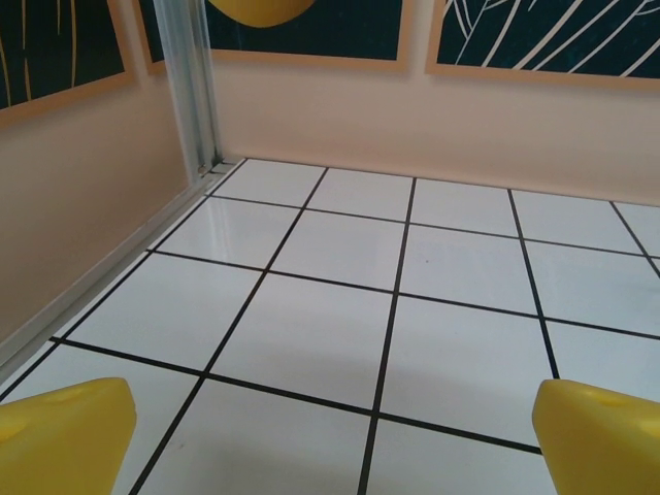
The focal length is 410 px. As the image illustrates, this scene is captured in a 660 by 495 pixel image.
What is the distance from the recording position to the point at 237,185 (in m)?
0.432

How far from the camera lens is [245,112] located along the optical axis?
1.630ft

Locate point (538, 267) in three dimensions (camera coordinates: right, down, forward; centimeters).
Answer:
(16.7, 1.4, 32.2)

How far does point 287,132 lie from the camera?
1.634 ft

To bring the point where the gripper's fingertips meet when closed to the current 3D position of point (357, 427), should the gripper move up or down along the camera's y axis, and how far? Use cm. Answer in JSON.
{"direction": "down", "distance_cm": 5.7}

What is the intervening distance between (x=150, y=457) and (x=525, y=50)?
45.1 centimetres

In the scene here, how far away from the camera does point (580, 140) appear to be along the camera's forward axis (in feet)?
1.384

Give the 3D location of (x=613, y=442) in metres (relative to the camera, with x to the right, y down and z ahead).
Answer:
(0.049, 0.033, 0.069)

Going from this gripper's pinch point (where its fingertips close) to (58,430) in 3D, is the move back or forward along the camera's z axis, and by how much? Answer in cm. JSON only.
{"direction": "back", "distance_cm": 2.4}

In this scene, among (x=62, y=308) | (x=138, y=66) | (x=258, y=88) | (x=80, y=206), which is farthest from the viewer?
(x=258, y=88)

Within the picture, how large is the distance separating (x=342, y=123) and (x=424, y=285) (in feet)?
0.826

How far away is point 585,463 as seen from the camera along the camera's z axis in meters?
0.076

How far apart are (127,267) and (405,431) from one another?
0.249 meters

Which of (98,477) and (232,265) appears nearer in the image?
(98,477)

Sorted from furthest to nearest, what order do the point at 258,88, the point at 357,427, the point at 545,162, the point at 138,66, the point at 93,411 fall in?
the point at 258,88, the point at 545,162, the point at 138,66, the point at 357,427, the point at 93,411

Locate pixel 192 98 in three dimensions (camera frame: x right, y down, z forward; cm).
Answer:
(-15.7, -17.5, 46.8)

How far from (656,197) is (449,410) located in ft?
1.245

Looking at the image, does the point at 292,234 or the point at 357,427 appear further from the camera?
the point at 292,234

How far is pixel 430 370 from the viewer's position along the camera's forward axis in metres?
0.239

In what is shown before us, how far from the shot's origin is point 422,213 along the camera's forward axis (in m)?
0.389

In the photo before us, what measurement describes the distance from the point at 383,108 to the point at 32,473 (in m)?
0.449

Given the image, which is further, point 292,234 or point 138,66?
point 138,66

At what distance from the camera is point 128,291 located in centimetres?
29.2

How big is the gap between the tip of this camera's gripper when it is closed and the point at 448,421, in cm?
14.4

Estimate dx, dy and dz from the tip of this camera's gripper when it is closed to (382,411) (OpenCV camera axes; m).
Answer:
(0.027, 0.052, 0.123)

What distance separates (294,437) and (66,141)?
299 mm

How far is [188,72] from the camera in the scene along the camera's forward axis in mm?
452
